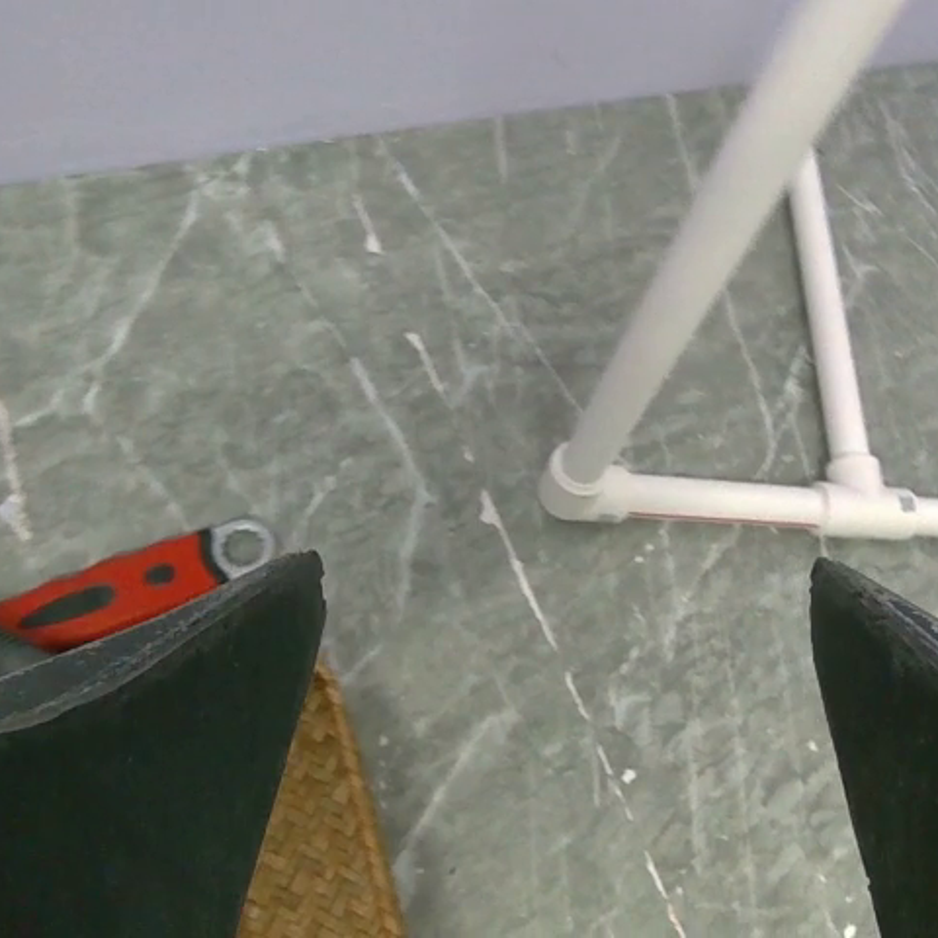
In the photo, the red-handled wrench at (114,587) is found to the left of the gripper.
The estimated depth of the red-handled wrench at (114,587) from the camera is 40.1 cm.
